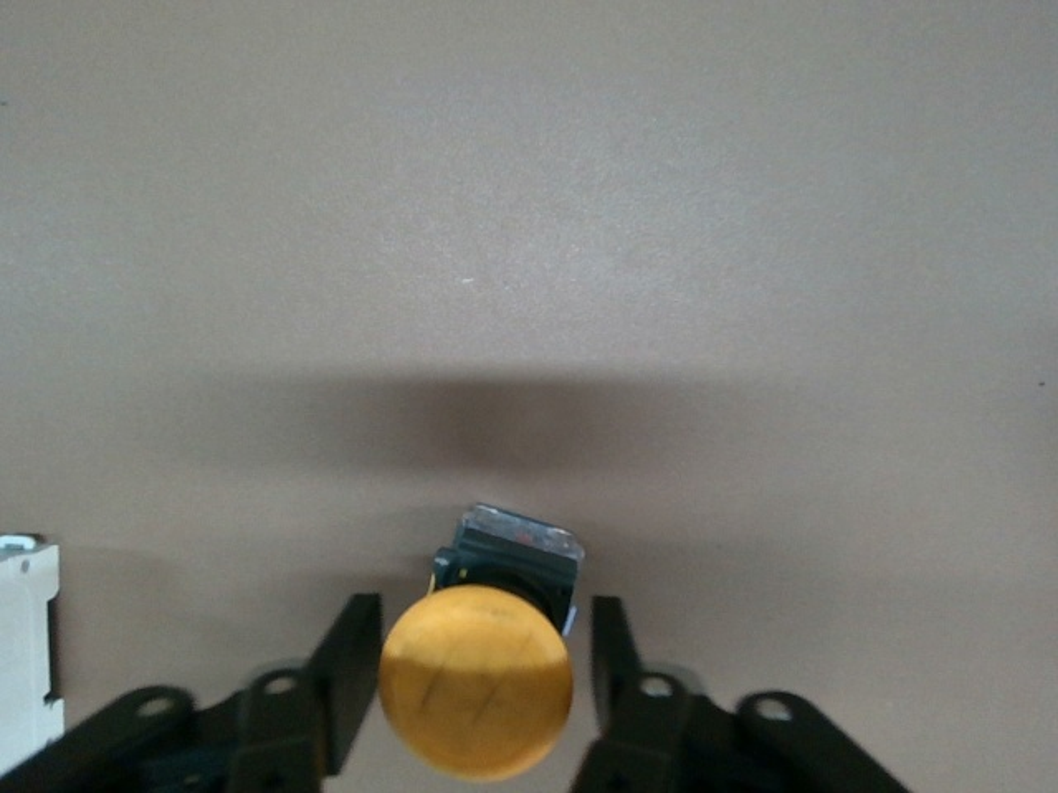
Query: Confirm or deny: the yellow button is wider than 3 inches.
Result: No
